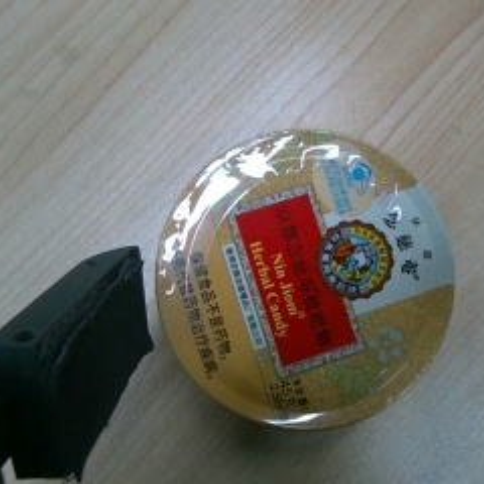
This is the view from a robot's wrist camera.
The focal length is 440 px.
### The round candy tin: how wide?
67 mm

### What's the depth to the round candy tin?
100 mm

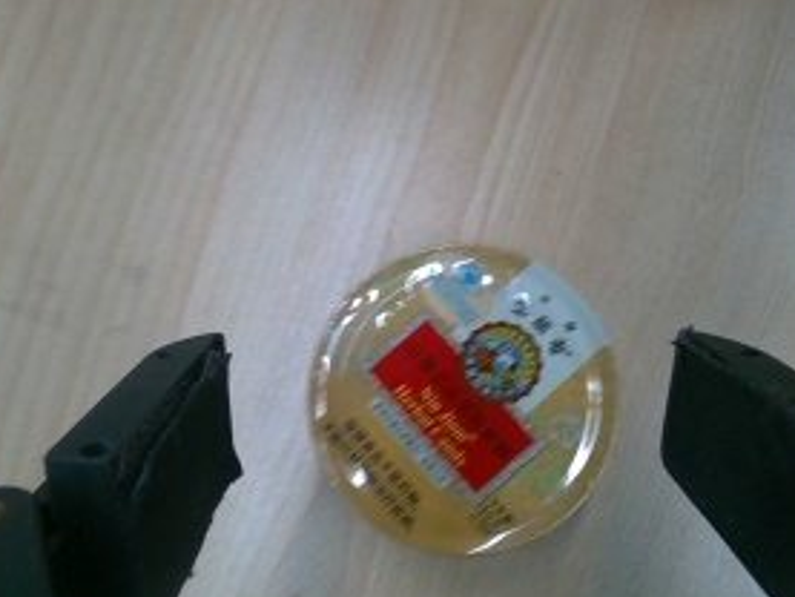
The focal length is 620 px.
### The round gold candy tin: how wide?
66 mm

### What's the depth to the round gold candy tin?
137 mm

